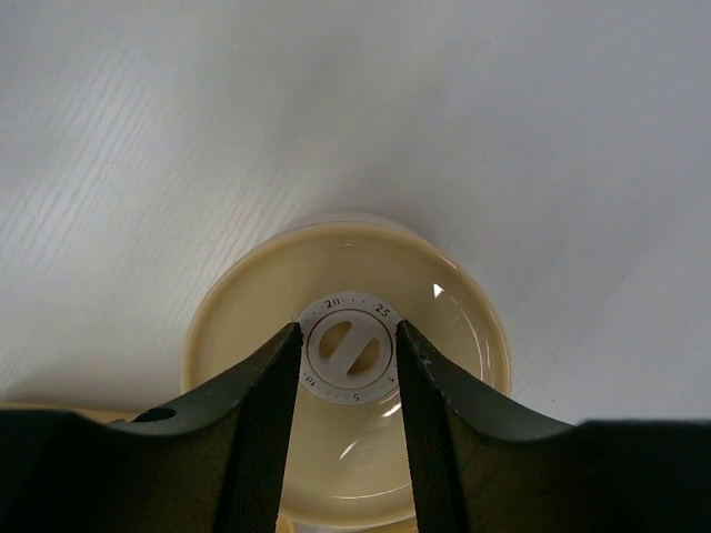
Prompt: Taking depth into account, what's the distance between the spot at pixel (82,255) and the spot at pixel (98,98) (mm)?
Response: 74 mm

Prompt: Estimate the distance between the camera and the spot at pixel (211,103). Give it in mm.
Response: 193 mm

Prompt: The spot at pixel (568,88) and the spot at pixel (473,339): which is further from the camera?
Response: the spot at pixel (568,88)

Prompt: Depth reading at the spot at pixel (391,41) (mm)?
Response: 188 mm

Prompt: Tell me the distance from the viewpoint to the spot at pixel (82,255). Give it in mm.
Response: 208 mm

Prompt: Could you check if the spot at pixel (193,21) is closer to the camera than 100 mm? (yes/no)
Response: no

